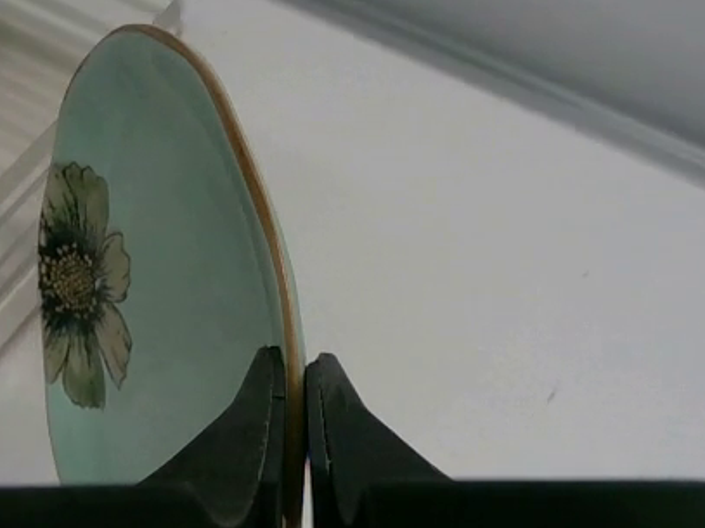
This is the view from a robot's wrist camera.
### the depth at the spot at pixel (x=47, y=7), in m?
0.536 m

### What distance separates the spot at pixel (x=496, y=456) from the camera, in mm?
417 mm

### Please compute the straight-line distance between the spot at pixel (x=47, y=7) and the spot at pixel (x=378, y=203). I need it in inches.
12.4 in

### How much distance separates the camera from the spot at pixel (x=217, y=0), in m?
0.595 m

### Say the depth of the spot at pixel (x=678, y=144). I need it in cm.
56.9 cm

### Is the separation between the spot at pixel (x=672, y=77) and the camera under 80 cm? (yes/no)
yes

